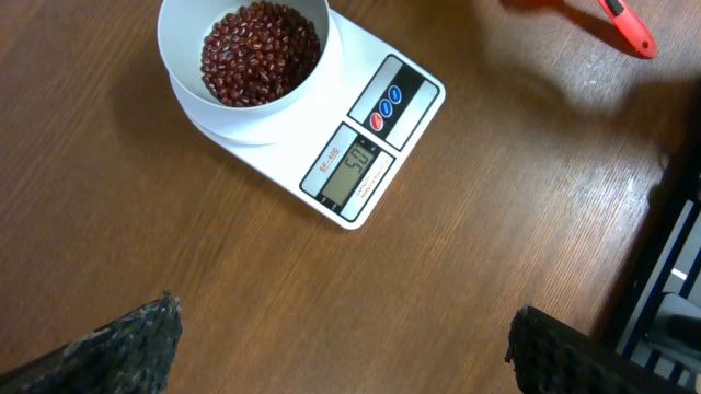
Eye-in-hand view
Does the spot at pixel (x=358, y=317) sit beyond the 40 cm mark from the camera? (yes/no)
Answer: no
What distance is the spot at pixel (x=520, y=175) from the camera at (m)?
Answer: 0.319
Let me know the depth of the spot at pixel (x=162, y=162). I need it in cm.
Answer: 32.1
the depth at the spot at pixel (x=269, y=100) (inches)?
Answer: 10.6
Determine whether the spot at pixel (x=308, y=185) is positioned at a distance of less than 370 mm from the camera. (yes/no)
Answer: yes
